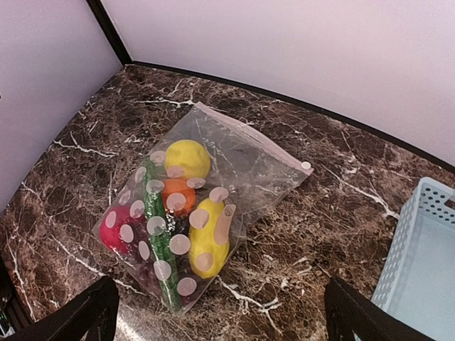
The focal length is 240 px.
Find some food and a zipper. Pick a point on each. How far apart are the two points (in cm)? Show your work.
Food: at (188, 158), depth ~ 37.9 cm
Zipper: at (252, 135), depth ~ 46.0 cm
Gap in the image plane ~ 12.1 cm
Depth gap = 46.0 - 37.9 = 8.1 cm
Distance = sqrt(gap in the image plane**2 + depth gap**2) = sqrt(12.1**2 + 8.1**2) = 14.6 cm
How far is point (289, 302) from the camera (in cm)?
30.5
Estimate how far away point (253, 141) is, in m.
0.46
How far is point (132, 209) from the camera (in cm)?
31.9
